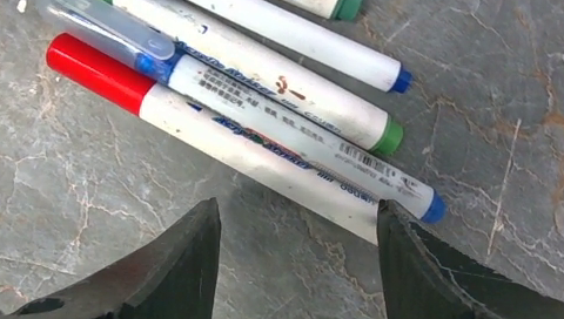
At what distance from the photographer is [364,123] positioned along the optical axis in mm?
148

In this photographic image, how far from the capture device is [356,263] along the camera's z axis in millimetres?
169

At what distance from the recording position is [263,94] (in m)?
0.150

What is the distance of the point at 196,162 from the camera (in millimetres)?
162

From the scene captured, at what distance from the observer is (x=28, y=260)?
16.8 centimetres

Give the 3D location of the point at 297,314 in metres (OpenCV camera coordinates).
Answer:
(0.006, 0.053, 0.172)

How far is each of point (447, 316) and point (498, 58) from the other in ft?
0.353

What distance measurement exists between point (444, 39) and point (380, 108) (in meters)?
0.029

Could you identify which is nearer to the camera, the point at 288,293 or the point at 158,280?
the point at 158,280

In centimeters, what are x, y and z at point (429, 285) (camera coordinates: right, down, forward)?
(2.5, 2.1, 8.6)

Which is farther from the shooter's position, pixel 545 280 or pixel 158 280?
pixel 545 280

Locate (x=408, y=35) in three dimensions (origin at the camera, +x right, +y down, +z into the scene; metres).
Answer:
(0.039, -0.038, 0.155)

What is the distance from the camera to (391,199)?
147 mm

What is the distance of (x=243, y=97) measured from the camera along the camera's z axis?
0.147 metres

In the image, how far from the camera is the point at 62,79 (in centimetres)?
15.7

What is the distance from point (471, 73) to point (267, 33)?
0.216 ft

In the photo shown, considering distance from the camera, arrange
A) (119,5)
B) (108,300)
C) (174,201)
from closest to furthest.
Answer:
(108,300) < (119,5) < (174,201)

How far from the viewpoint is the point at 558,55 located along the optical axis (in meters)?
0.156

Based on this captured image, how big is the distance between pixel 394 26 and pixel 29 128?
11.7cm

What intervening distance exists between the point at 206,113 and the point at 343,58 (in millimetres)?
43

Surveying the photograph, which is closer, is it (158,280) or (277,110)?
(158,280)

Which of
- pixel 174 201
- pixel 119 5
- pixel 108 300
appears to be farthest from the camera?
pixel 174 201

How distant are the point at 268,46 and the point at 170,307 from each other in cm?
8.9
